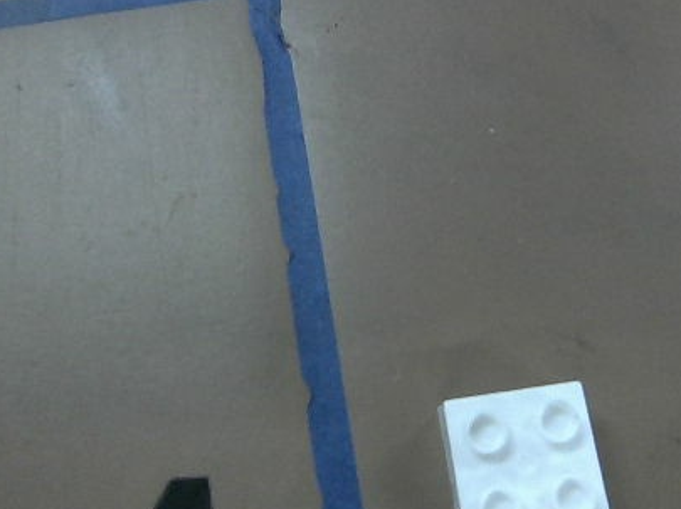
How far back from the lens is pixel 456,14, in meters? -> The depth is 0.22 m.
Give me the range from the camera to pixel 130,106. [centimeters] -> 22 cm.
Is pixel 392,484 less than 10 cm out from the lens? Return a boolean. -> false
